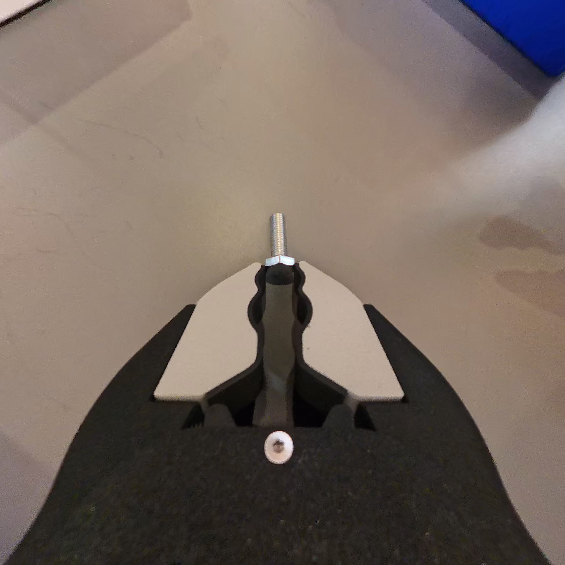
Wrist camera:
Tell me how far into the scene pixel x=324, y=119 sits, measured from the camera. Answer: 17.2 centimeters.
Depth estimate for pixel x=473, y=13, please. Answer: 21.3 centimeters.
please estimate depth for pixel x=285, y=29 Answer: 18.2 centimeters.
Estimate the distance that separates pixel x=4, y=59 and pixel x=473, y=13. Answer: 36.6 centimeters.
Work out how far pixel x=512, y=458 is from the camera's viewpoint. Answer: 14.6 centimeters.
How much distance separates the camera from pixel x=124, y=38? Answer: 16.3 centimeters.
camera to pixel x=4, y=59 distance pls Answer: 14.9 centimeters.
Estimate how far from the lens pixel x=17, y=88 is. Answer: 14.7 centimeters.
